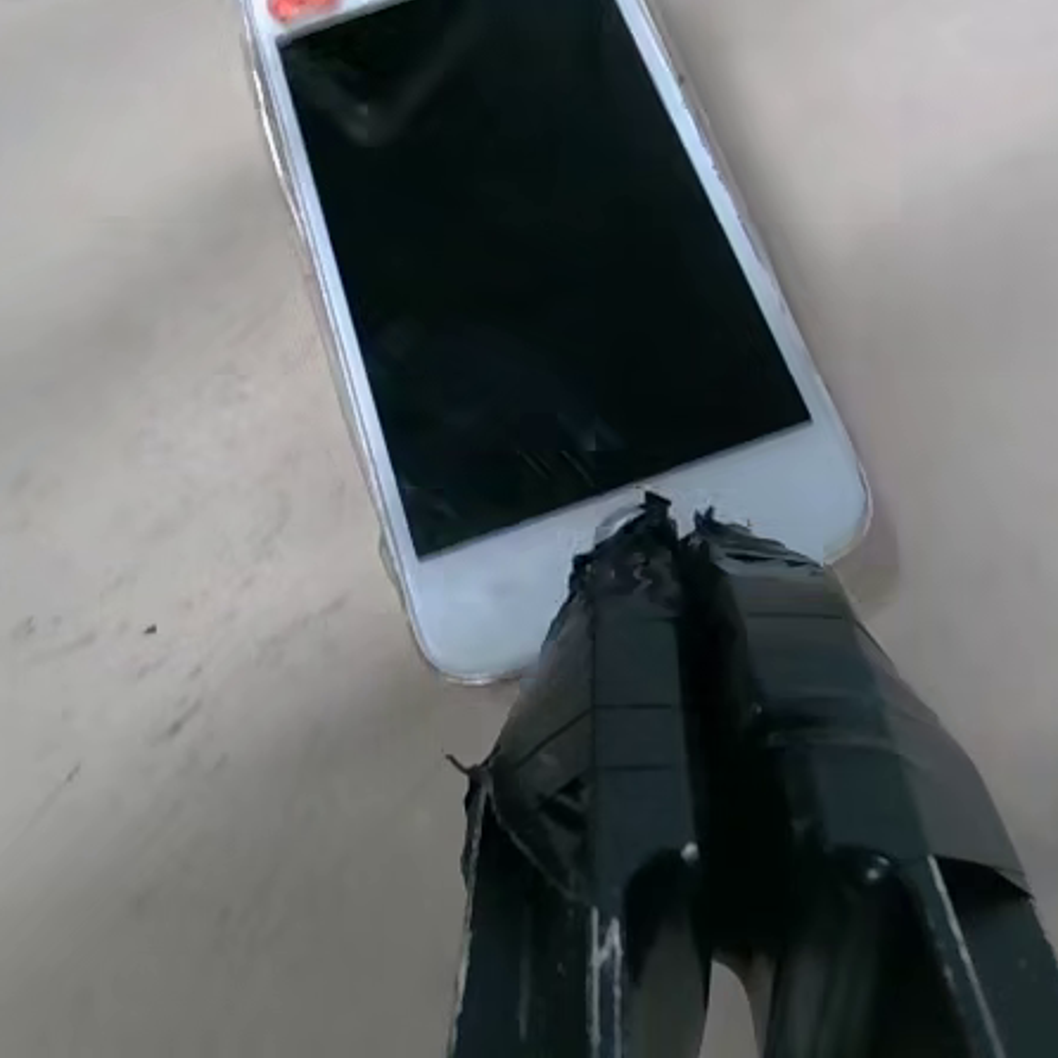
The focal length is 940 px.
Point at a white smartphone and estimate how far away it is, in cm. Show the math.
Position in the image: (561, 333)
Opposite edges: (327, 337), (732, 193)
Apparent size = √((732 − 327)² + (337 − 193)²) = 430 px
True size ≈ 5.9 cm
Depth = focal length × true size ÷ apparent size = 940 × 5.9 ÷ 430 = 12.9 cm
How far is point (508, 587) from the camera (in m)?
0.11
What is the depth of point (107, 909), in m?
0.12
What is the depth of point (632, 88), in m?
0.14
